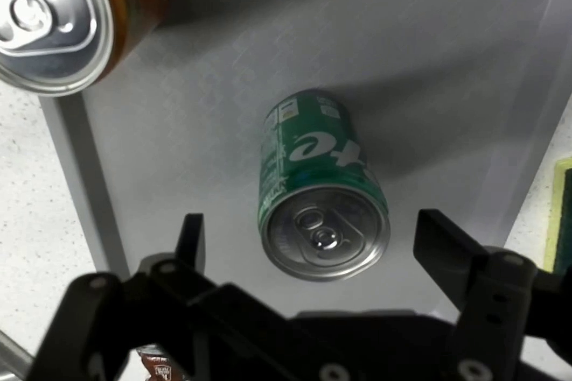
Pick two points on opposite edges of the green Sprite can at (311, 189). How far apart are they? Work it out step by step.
Actual span: about 5.1 cm
Edges: (258, 212), (366, 166)
Span in the image = sqrt((366 - 258)^2 + (212 - 166)^2) = 117 px
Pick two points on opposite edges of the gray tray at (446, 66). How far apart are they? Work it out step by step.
Actual span: about 30.4 cm
Edges: (58, 154), (543, 154)
Span in the image = 543 - 58 = 485 px
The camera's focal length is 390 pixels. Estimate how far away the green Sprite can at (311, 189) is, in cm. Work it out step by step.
Depth = focal length * actual span / span in the image = 390 * 5.1 / 117 = 17.0 cm
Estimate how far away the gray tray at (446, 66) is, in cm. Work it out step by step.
Depth = focal length * actual span / span in the image = 390 * 30.4 / 485 = 24.4 cm
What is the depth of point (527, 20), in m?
0.214
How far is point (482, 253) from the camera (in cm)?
12.0
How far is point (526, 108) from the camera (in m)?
0.235
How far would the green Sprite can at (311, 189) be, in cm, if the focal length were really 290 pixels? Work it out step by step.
Depth = focal length * actual span / span in the image = 290 * 5.1 / 117 = 12.6 cm
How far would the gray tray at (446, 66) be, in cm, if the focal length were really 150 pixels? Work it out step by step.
Depth = focal length * actual span / span in the image = 150 * 30.4 / 485 = 9.4 cm
